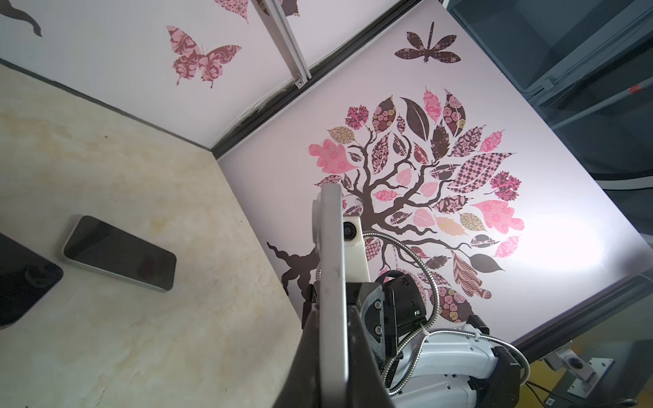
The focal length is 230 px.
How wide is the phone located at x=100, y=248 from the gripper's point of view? My estimate is 0.065 m.
